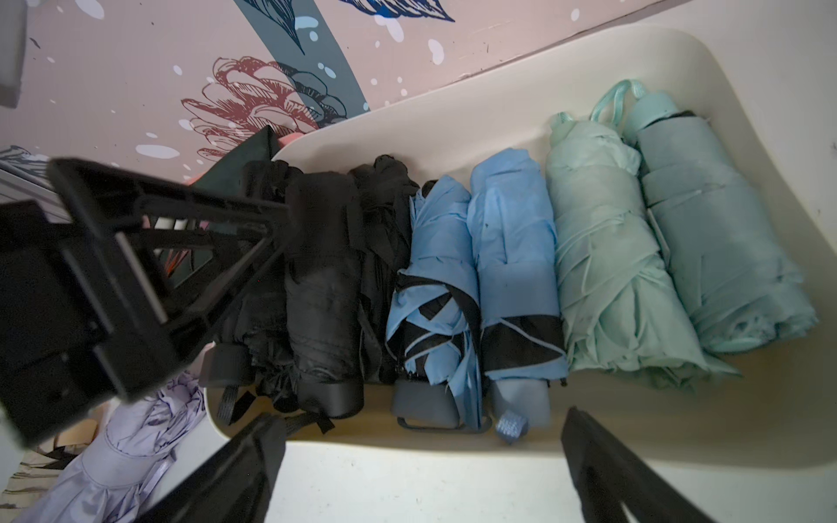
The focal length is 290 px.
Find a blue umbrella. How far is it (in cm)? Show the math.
Location: (510, 209)
Endpoints: (503, 150), (533, 426)
Size in pixels = sqrt((533 - 503)^2 + (426 - 150)^2) = 278 px
Real size: about 16.4 cm
Distance from the camera = focal length * real size / size in pixels = 290 * 16.4 / 278 = 17.1 cm
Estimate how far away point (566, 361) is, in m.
0.169
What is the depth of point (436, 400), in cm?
19.6
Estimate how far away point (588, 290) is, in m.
0.164
